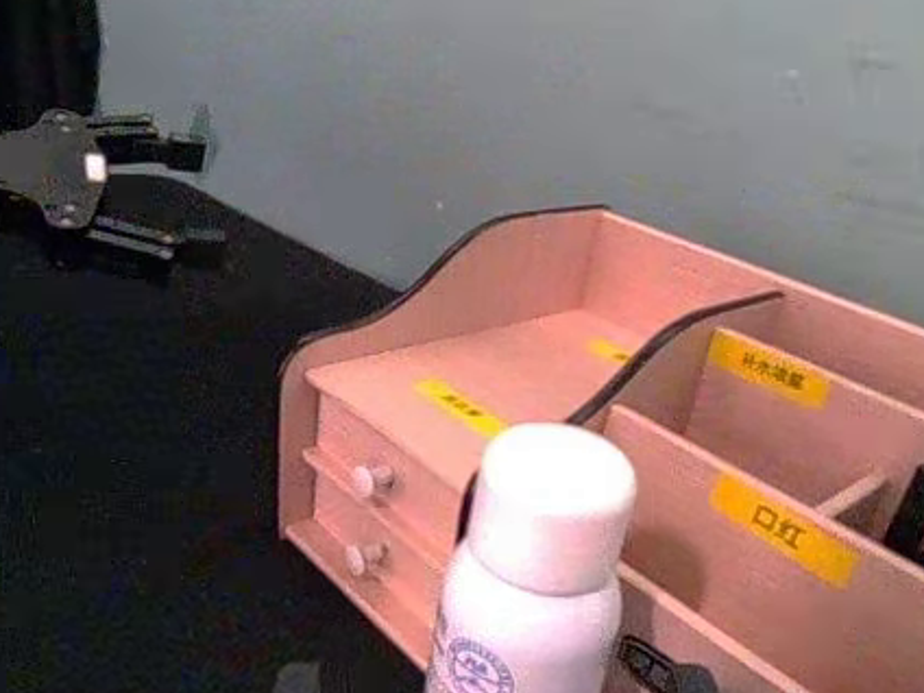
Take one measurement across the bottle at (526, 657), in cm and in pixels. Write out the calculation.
Actual span ≈ 4.1 cm
Edges: (435, 639), (604, 673)
Span in pixels = √((604 − 435)² + (673 − 639)²) = 172 px
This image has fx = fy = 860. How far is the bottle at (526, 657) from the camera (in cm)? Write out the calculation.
Depth = focal length × actual span ÷ span in pixels = 860 × 4.1 ÷ 172 = 20.5 cm
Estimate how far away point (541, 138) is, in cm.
55.5
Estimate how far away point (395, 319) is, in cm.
37.5
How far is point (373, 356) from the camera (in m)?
0.375
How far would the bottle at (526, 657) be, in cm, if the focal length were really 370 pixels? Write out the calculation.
Depth = focal length × actual span ÷ span in pixels = 370 × 4.1 ÷ 172 = 8.8 cm
